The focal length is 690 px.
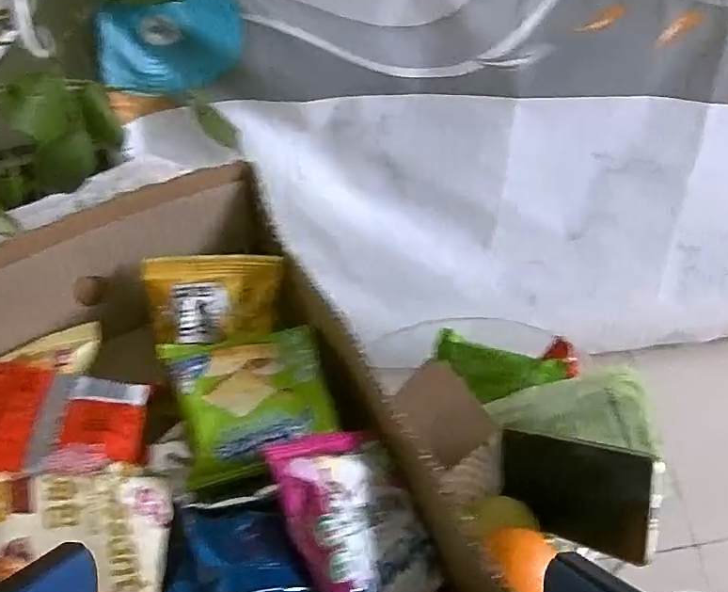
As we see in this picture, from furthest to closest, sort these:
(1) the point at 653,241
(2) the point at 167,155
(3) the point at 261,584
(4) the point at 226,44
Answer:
1. (1) the point at 653,241
2. (2) the point at 167,155
3. (4) the point at 226,44
4. (3) the point at 261,584

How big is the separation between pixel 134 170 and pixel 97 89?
0.080 metres

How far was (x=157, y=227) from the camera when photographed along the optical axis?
342 mm

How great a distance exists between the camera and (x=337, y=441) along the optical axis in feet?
0.830

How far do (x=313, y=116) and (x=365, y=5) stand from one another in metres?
0.099

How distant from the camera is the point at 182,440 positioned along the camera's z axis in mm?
282

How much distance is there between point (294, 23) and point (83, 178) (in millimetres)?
179

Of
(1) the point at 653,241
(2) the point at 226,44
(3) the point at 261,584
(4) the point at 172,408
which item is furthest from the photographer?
(1) the point at 653,241

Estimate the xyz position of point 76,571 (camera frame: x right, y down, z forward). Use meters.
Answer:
(-0.050, 0.047, 0.108)

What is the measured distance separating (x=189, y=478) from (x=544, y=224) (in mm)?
444

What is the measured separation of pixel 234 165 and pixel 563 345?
1.104ft

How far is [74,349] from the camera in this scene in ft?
1.063

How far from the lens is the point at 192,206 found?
34.5 centimetres

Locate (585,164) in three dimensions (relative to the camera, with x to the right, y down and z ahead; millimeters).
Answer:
(188, -115, 570)

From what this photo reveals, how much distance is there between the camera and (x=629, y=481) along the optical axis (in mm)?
428

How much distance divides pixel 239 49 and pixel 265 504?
334mm

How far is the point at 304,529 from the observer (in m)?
0.219

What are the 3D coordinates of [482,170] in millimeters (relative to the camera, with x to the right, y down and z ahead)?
(97, -104, 569)

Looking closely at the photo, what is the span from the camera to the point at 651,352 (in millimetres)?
741

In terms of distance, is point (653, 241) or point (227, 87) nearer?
point (227, 87)

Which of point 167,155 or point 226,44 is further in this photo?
point 167,155

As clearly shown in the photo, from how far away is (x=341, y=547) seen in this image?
0.217m

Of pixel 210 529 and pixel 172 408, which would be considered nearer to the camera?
pixel 210 529
